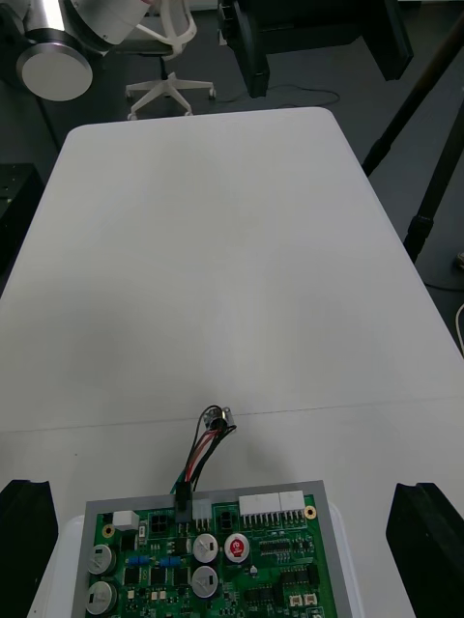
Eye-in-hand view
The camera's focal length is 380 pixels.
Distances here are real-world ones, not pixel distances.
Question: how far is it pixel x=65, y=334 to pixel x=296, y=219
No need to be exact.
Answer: about 47 cm

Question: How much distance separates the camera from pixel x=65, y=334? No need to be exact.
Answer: about 61 cm

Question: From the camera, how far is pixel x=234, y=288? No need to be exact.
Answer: about 65 cm

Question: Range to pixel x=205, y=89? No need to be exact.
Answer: about 299 cm

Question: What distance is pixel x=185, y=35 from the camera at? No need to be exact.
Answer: about 230 cm

